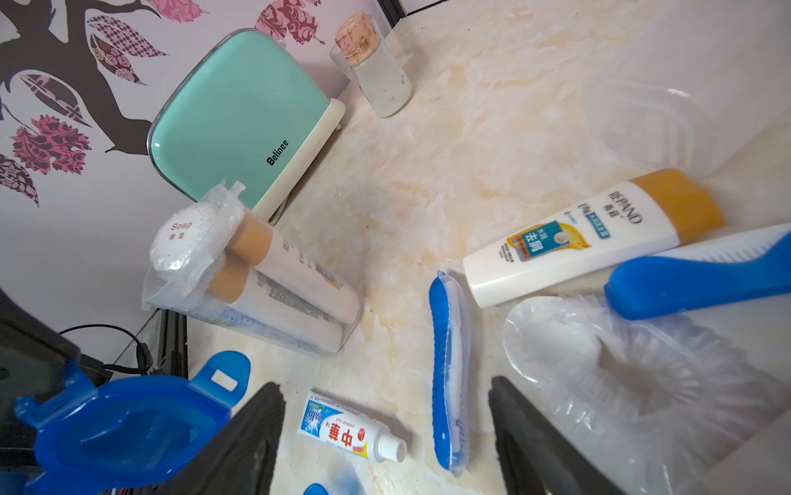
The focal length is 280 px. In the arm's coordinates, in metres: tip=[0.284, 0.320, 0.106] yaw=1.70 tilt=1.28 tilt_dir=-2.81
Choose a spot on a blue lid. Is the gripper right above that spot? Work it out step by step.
Blue lid: at (125, 432)
Spot straight below the gripper: (480, 442)
Error right in the image ≈ -0.149 m
Error up in the image ≈ 0.000 m
Image right, in the arm's axes = (cos(yaw), sin(yaw)) = (cos(1.70), sin(1.70)) = (-0.129, 0.992)
Image up, in the arm's axes = (-sin(yaw), cos(yaw)) = (-0.992, -0.129)
Move = error right × image right + error up × image up = -0.149 × (-0.129, 0.992) + 0.000 × (-0.992, -0.129) = (0.019, -0.148) m
New position = tip + move = (0.284, 0.320) + (0.019, -0.148) = (0.303, 0.172) m
Distance to move = √(0.019² + (-0.148)²) = 0.149 m
Lined up (within 0.02 m)? 0.149 ≥ 0.02, so no
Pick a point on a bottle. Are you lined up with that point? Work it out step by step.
Bottle: at (655, 212)
Spot straight below the gripper: (480, 442)
Error right in the image ≈ 0.118 m
Error up in the image ≈ 0.076 m
Image right, in the arm's axes = (cos(yaw), sin(yaw)) = (cos(1.70), sin(1.70)) = (-0.129, 0.992)
Image up, in the arm's axes = (-sin(yaw), cos(yaw)) = (-0.992, -0.129)
Move = error right × image right + error up × image up = 0.118 × (-0.129, 0.992) + 0.076 × (-0.992, -0.129) = (-0.091, 0.107) m
New position = tip + move = (0.284, 0.320) + (-0.091, 0.107) = (0.193, 0.427) m
Distance to move = √((-0.091)² + 0.107²) = 0.140 m
Lined up (within 0.02 m)? 0.140 ≥ 0.02, so no
